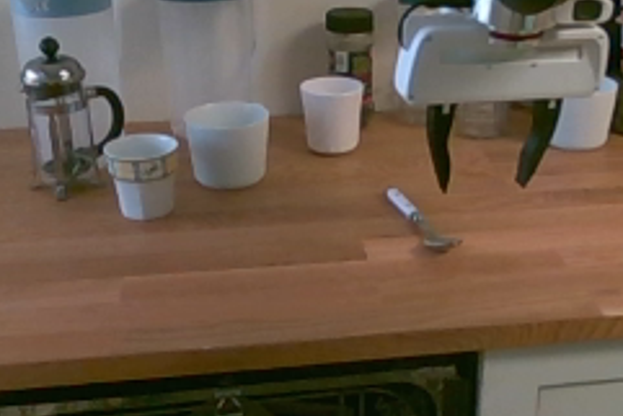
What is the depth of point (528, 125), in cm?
101.2
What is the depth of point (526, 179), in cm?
102.7
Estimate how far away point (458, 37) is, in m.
0.916
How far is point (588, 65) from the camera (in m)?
0.967
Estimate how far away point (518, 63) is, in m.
0.946
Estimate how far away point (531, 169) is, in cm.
102.1
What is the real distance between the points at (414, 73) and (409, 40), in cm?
3.0
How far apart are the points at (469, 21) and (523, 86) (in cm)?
8.6
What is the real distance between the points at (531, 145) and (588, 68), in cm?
9.3
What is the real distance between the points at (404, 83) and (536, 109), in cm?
14.4
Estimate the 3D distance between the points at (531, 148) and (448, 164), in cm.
8.5
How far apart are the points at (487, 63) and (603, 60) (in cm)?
11.4
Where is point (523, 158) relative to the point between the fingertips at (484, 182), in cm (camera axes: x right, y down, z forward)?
3.9, -2.3, 0.1
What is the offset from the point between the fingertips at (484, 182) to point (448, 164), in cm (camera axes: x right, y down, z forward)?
-3.9, -1.5, -3.6
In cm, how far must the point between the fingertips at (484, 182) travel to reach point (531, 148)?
5.7
